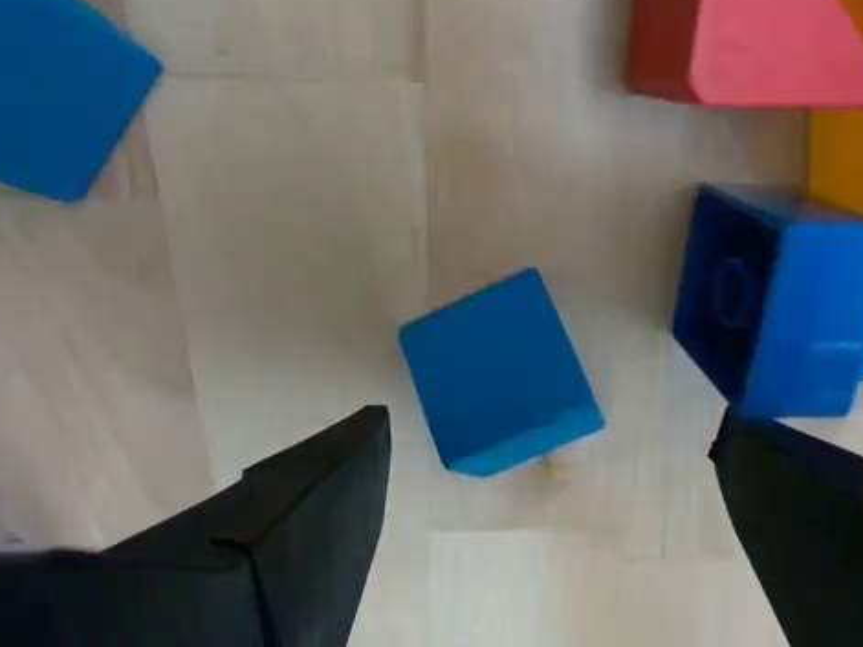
To center on the blue studded block at (792, 308), the arm must translate right.
To center on the small blue cube at (499, 371), the arm must translate left.
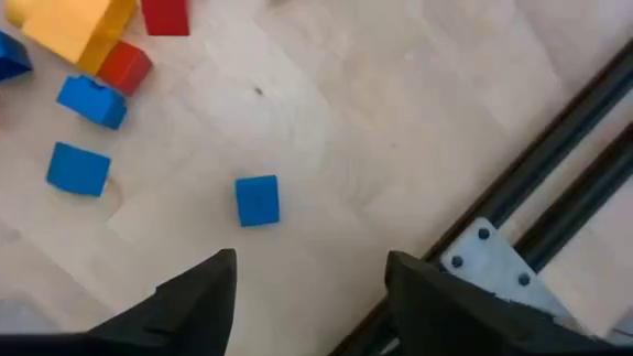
To center on the small blue plastic cube block at (257, 201), the arm must translate left.
To center on the black frame rail at (545, 209), the arm must translate right.
